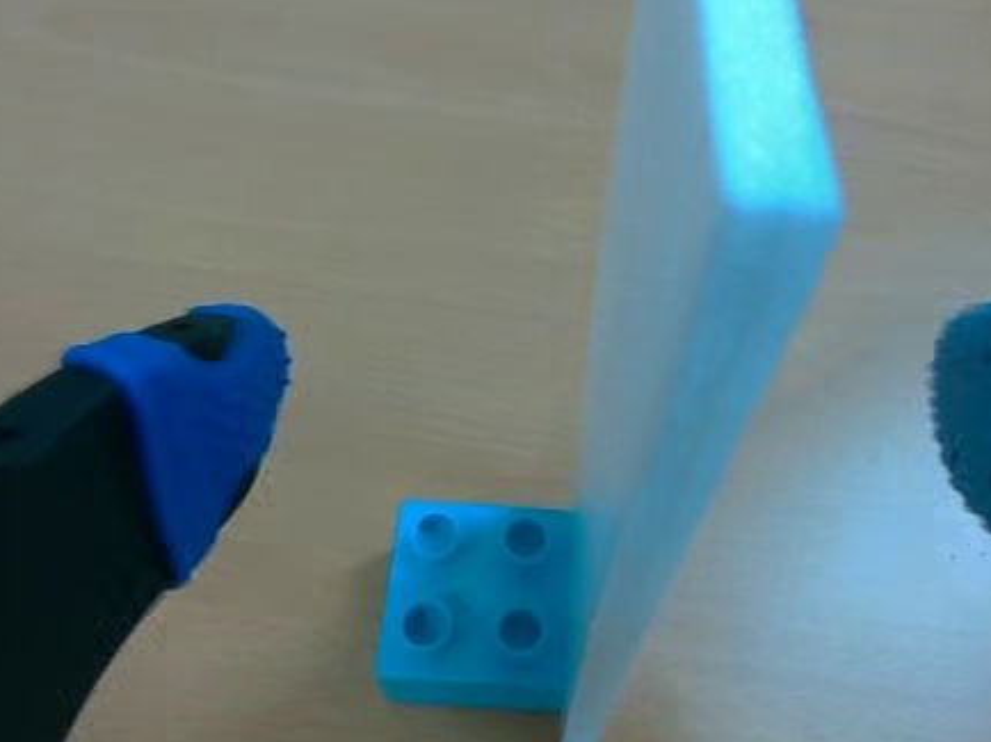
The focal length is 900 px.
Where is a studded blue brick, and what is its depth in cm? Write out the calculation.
Pixel: (471, 603)
Edge pixels: (474, 706), (488, 505)
Span in the image = sqrt((488 - 474)^2 + (706 - 505)^2) = 201 px
Physical span: about 3.4 cm
Depth = focal length * physical span / span in the image = 900 * 3.4 / 201 = 15.2 cm
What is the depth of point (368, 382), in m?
0.196
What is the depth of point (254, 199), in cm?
22.2
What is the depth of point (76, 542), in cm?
7.8
